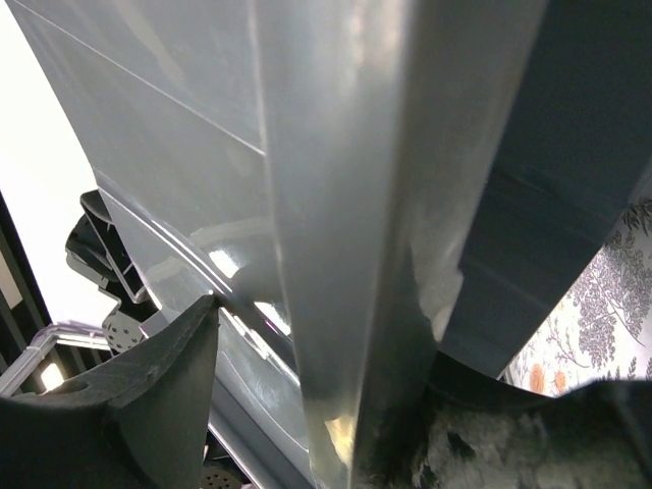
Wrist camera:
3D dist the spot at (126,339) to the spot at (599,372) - 44 cm
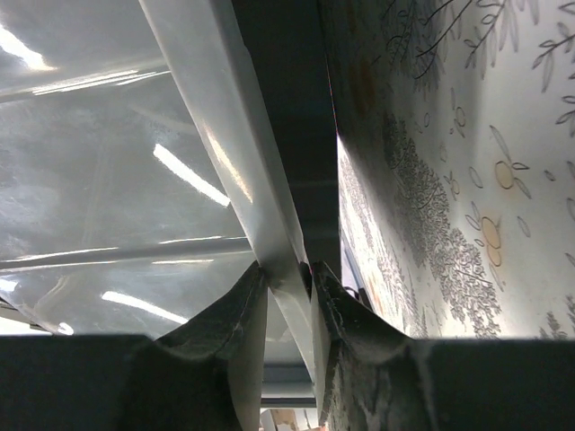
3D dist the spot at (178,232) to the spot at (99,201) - 3 cm
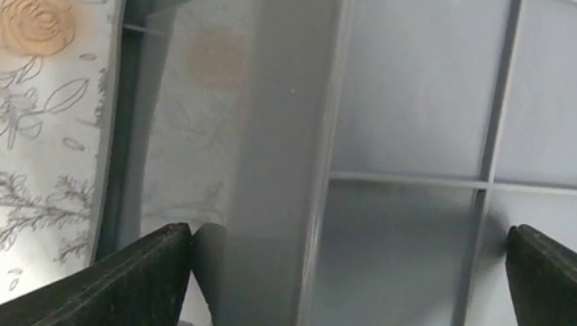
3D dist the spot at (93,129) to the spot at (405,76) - 18 cm
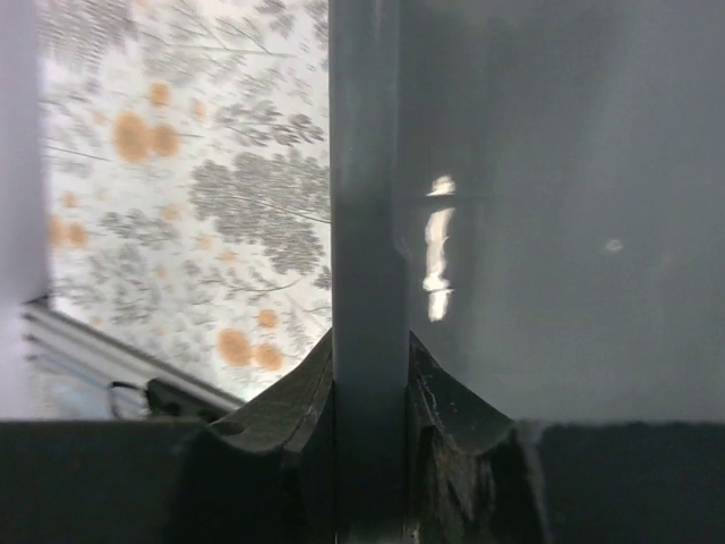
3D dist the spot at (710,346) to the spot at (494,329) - 11 cm
